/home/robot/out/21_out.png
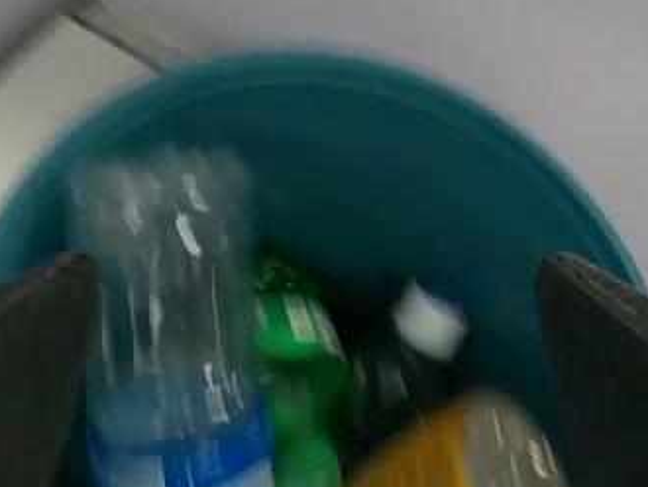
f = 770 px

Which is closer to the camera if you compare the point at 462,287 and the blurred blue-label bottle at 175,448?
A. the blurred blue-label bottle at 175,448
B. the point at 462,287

A

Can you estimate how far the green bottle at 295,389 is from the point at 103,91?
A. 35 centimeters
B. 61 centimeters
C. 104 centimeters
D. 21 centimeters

A

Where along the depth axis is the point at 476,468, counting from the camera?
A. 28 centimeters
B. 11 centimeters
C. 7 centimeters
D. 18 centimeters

A

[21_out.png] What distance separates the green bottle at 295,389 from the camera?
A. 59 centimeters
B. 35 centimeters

B

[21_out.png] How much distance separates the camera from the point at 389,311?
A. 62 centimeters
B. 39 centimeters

B

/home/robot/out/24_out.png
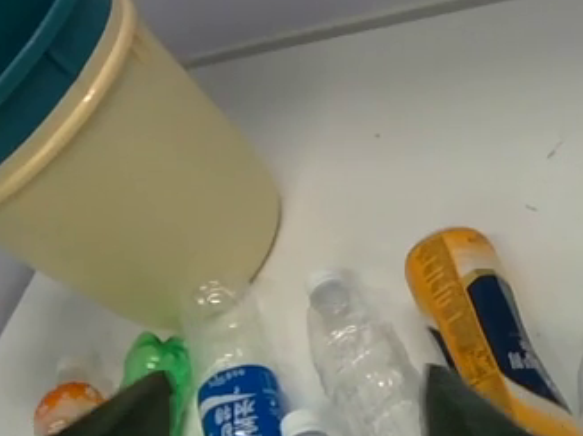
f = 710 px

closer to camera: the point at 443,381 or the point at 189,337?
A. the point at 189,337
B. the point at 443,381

B

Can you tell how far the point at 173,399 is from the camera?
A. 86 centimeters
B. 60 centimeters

B

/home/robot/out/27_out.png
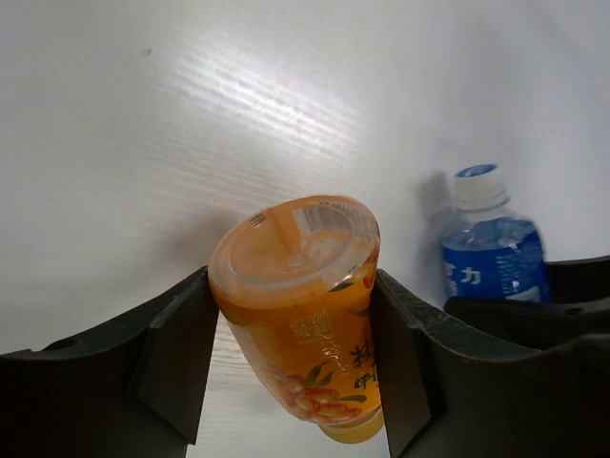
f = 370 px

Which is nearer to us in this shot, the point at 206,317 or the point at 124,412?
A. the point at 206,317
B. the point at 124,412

B

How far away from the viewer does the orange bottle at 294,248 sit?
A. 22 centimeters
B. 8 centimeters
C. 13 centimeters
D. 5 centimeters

C

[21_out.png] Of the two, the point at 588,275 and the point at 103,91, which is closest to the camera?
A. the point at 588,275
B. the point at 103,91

A

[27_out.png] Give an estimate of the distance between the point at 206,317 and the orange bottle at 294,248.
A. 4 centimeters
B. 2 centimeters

A

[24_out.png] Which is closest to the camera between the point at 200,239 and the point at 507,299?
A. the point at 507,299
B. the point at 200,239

A

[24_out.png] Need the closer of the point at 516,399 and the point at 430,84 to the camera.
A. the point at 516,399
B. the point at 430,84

A

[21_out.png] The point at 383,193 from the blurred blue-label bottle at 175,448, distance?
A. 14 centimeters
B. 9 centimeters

A

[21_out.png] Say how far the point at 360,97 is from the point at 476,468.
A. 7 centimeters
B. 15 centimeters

B

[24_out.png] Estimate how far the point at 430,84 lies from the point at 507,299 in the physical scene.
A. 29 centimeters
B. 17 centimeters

A

